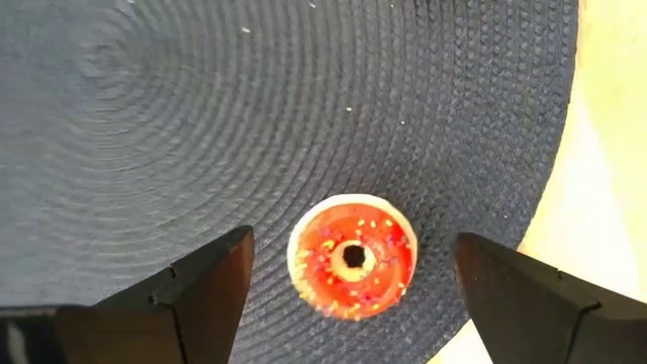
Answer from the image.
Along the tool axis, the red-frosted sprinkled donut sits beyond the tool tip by 1.5 cm.
